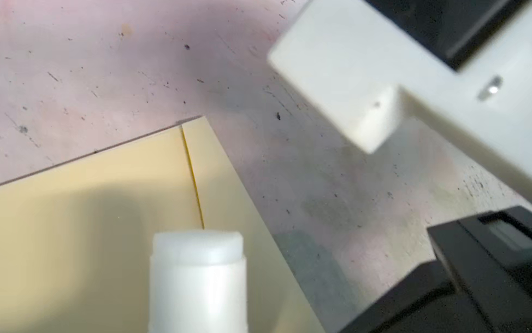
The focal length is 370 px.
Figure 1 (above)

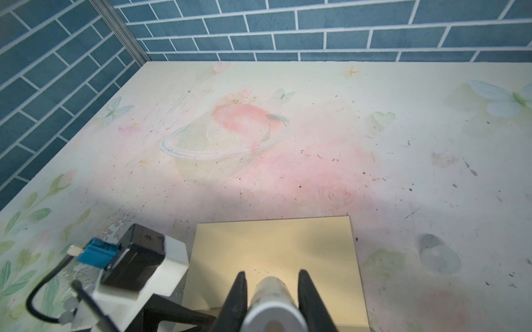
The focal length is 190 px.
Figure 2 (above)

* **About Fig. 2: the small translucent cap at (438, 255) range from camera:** 0.212 meters
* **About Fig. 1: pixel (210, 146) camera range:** 0.167 meters
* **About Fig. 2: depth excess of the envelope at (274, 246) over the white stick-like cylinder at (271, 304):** 0.181 meters
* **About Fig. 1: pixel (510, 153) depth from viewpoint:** 0.075 meters
